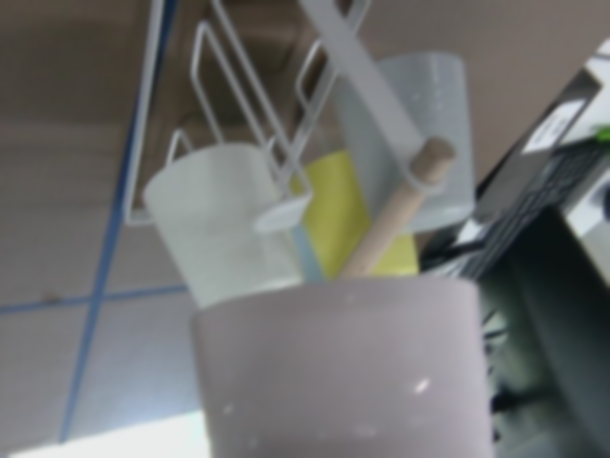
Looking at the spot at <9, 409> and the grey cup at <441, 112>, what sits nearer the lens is the grey cup at <441, 112>.
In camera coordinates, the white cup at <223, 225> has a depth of 25.3 centimeters.
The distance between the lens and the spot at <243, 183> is 25.6 centimeters.
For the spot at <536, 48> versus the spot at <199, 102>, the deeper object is the spot at <536, 48>.
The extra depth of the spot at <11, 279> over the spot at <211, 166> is 20.1 centimeters.
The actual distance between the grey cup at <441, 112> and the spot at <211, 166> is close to 10.8 centimeters.
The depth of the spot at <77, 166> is 37.5 centimeters.
